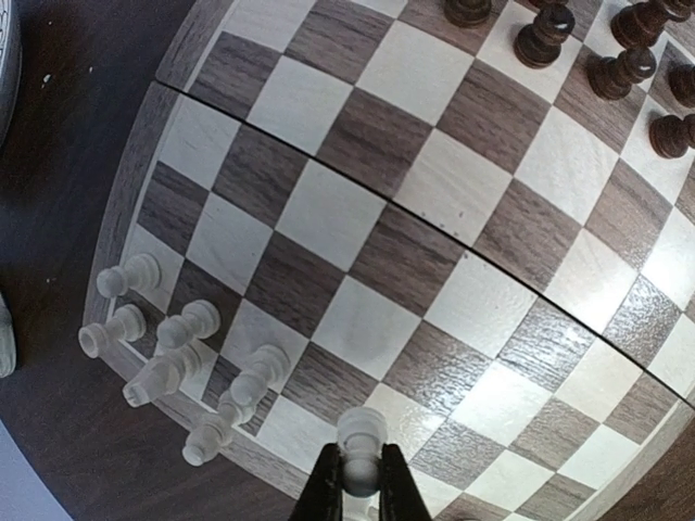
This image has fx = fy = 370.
the small cream-white pawn at (362, 433) depth estimate ... 97 millimetres
the point at (227, 212) camera range ... 130 millimetres
the point at (114, 215) z-depth ... 141 millimetres
nearer to lens (the point at (124, 358) / the point at (456, 122)) ... The point at (456, 122)
direct distance the point at (285, 299)–the small cream-white pawn at (362, 433) ... 58 millimetres
further back: the point at (491, 128) or the point at (285, 299) ... The point at (285, 299)
the point at (219, 308) camera distance ... 139 millimetres
